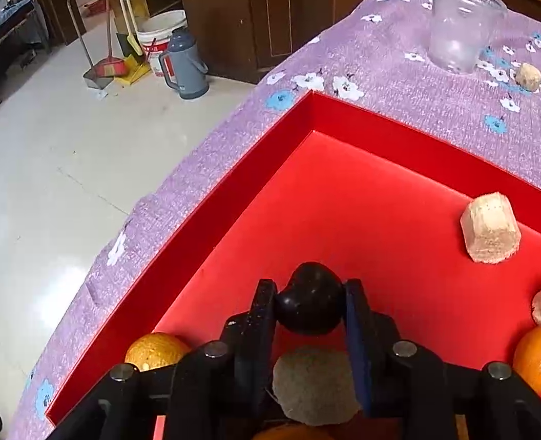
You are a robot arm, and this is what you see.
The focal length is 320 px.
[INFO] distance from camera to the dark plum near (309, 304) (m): 0.107
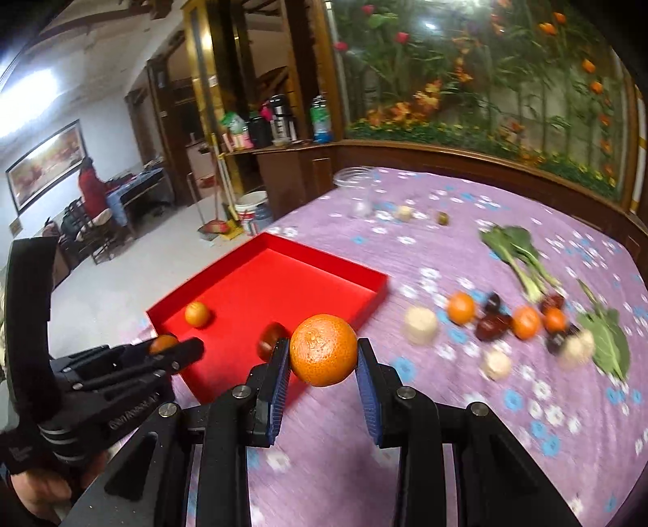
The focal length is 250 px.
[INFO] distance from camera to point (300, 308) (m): 0.303
